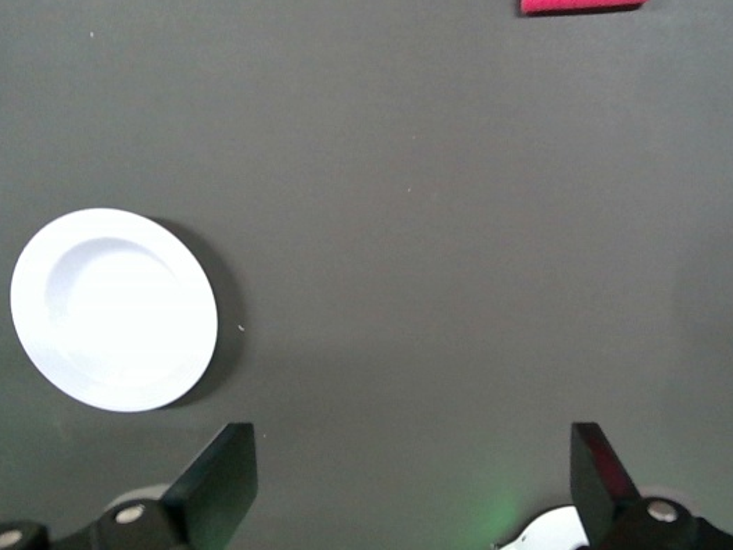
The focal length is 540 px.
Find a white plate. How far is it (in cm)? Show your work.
Location: (111, 299)
Opposite edges: (37, 233), (190, 386)
Size in pixels = √((190 − 37)² + (386 − 233)²) = 216 px
True size ≈ 22.1 cm
Distance from the camera = focal length × true size ÷ size in pixels = 540 × 22.1 ÷ 216 = 55.2 cm
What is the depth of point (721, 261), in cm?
55.3
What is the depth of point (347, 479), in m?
0.617
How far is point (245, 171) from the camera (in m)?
0.558
